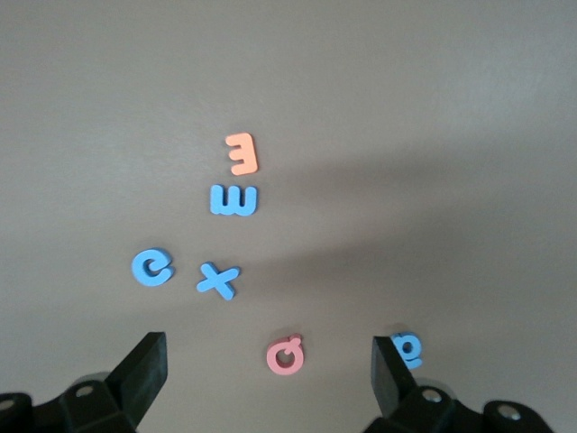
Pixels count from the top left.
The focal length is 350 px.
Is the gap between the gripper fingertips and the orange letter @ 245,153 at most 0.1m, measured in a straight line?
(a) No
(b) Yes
(a) No
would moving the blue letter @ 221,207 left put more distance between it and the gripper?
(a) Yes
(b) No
(a) Yes
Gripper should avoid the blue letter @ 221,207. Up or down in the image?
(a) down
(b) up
(a) down
